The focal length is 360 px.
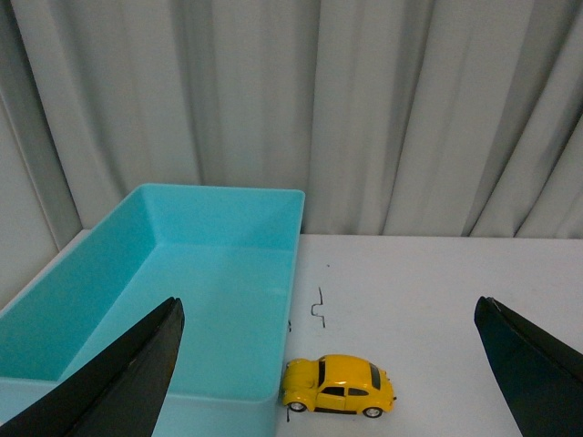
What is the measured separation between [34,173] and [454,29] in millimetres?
568

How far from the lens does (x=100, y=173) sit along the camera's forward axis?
0.536 meters

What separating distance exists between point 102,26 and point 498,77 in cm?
48.8

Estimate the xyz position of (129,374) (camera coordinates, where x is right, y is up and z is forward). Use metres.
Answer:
(-0.032, -0.030, 0.073)

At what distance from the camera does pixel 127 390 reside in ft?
0.236

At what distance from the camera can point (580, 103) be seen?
1.518 ft

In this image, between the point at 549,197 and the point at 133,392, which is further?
the point at 549,197

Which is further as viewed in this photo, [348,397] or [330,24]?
[330,24]

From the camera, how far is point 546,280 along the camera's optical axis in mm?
511

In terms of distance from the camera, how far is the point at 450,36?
41.9 centimetres

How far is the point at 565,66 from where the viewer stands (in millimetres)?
432

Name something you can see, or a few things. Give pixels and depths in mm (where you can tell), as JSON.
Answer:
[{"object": "bin", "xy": [228, 218]}, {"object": "beetle toy", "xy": [338, 387], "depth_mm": 320}, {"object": "table", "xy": [437, 300], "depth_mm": 472}]

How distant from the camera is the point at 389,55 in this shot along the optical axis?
17.34 inches

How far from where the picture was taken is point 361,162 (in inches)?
20.49

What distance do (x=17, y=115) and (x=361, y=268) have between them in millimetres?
501

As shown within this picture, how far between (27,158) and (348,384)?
49.3 centimetres

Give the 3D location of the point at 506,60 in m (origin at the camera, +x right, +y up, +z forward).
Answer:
(0.258, 0.195, 0.431)

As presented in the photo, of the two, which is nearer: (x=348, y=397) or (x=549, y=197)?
(x=348, y=397)
